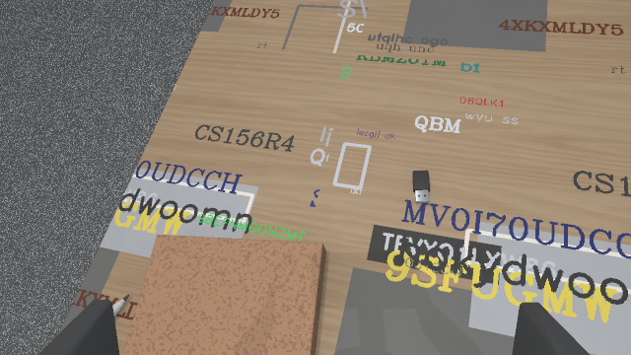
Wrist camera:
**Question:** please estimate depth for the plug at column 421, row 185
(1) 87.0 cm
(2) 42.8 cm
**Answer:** (2)

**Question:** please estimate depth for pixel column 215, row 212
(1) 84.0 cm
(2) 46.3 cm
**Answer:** (2)

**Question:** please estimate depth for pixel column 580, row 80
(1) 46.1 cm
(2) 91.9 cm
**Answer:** (1)

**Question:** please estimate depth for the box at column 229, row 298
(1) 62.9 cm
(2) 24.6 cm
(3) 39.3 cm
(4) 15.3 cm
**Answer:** (3)

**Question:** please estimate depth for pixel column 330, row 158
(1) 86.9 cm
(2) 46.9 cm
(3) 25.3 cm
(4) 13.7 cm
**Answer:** (2)

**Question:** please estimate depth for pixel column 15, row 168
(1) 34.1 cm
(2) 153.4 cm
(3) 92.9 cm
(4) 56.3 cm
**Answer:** (2)

